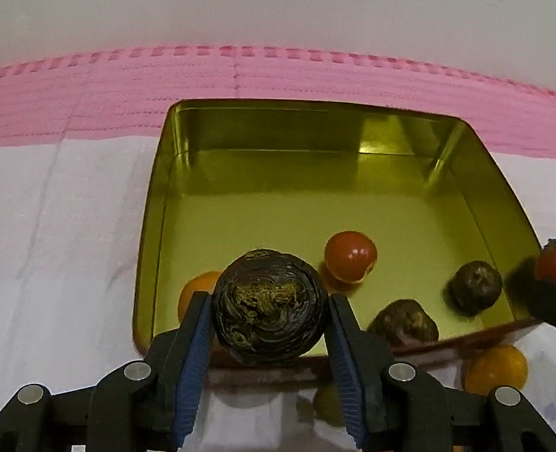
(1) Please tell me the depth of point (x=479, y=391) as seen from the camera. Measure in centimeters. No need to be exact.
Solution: 16 cm.
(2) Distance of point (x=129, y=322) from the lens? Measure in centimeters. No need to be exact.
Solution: 19 cm.
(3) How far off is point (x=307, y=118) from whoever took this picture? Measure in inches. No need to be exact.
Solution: 10 in.
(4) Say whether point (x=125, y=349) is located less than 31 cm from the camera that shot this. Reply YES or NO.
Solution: YES.
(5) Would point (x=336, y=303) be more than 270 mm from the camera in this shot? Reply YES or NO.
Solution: NO.
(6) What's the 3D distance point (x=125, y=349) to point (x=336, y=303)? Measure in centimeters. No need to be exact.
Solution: 13 cm.
